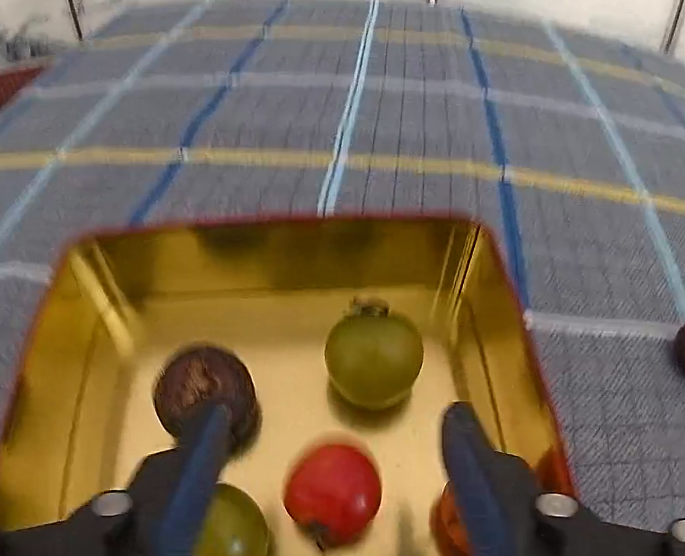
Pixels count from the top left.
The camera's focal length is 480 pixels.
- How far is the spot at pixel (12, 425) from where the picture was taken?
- 12.7cm
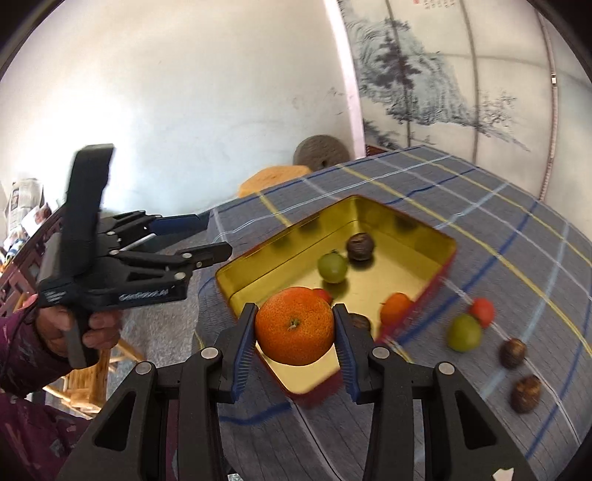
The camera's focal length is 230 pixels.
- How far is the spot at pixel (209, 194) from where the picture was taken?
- 161.5cm
